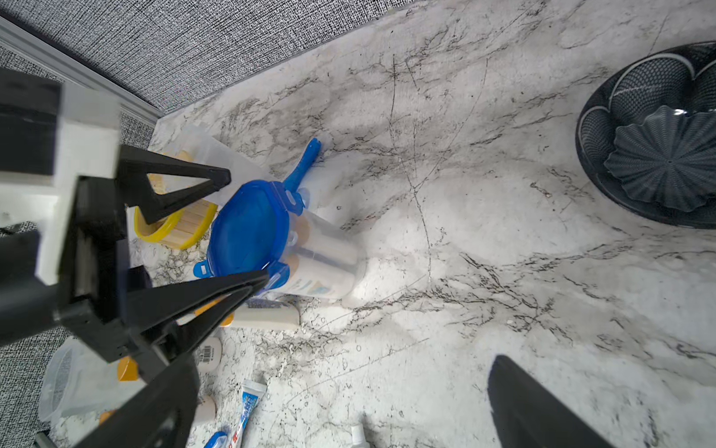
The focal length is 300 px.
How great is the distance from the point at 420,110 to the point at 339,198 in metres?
0.146

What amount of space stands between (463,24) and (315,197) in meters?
0.283

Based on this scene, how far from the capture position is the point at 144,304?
165mm

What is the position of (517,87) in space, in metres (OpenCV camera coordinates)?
(0.168, -0.136, 0.317)

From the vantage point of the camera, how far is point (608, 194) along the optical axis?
205 mm

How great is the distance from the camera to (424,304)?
303 millimetres

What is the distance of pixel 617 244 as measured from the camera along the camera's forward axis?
0.243m

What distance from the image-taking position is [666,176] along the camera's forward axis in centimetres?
22.6

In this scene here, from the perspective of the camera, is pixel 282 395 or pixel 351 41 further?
pixel 351 41

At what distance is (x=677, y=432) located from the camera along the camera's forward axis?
0.205 m

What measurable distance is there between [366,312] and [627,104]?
0.920ft

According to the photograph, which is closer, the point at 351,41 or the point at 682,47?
the point at 682,47

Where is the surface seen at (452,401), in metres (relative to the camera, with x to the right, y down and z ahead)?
(0.080, 0.140, 0.269)

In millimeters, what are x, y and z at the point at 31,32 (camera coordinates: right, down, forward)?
(-738, -403, 615)

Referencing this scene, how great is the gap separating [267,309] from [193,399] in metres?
0.243

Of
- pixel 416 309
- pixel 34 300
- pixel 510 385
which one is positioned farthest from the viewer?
pixel 416 309

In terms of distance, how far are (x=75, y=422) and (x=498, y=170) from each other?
842 millimetres

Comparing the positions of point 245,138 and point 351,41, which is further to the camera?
point 245,138

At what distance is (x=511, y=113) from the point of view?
31.2cm

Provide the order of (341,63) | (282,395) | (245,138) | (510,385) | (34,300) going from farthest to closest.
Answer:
(245,138) → (341,63) → (282,395) → (34,300) → (510,385)

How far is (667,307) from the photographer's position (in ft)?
0.723

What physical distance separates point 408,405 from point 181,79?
0.771 metres

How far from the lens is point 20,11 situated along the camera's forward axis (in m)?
0.557
